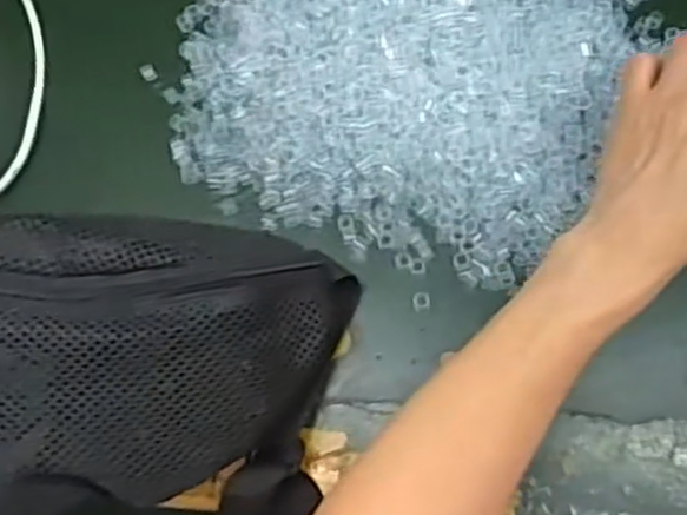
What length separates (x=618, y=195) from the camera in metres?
0.372

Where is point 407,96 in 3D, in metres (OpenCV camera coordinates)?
(0.037, -0.090, 0.460)

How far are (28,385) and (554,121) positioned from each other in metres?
0.297

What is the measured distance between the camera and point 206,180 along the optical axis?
1.571ft

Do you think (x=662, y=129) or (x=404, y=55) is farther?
(x=404, y=55)

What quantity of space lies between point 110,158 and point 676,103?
313mm

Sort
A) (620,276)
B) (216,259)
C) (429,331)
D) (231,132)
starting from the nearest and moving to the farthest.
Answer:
(620,276) → (216,259) → (429,331) → (231,132)

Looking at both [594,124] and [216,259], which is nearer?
[216,259]

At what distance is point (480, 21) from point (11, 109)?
0.276 metres

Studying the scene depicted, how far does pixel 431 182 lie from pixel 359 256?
0.188ft

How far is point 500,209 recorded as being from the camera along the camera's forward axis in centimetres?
44.2

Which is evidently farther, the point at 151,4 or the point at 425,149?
the point at 151,4

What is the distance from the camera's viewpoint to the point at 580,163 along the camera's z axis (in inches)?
17.47

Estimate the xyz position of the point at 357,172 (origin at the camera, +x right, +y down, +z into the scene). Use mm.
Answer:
(9, -47, 463)

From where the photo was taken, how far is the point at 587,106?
0.452m

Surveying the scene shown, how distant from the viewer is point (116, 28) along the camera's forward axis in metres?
0.520

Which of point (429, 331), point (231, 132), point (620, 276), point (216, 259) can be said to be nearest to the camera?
point (620, 276)

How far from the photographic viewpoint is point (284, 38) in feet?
1.612

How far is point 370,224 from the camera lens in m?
0.459

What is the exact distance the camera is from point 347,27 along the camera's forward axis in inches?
19.05

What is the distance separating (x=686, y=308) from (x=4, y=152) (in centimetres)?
39.1

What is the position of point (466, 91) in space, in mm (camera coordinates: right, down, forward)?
(69, -92, 454)

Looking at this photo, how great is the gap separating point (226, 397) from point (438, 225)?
14.6cm
